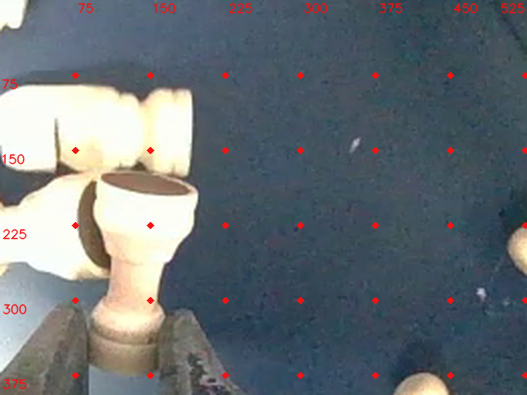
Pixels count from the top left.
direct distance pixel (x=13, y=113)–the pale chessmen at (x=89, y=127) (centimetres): 1.5
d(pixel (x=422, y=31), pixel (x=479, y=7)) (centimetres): 1.2
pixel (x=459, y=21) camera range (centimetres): 18.2
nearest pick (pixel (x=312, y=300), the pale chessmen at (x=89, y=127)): pale chessmen at (x=89, y=127)
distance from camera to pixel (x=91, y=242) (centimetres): 13.9
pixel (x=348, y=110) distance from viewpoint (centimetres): 18.2
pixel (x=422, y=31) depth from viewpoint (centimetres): 18.1
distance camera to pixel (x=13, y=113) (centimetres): 15.9
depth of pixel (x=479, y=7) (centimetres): 18.2
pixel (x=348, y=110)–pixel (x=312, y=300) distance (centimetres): 4.1
